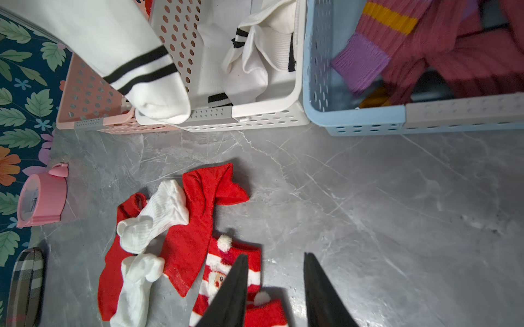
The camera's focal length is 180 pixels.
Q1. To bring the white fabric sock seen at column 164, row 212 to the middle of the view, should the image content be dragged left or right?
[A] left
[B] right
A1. B

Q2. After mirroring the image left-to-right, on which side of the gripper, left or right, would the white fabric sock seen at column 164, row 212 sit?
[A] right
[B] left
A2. A

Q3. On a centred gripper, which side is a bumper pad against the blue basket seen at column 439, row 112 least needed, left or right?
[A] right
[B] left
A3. B

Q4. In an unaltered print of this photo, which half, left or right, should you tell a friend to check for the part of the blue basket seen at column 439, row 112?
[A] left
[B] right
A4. B

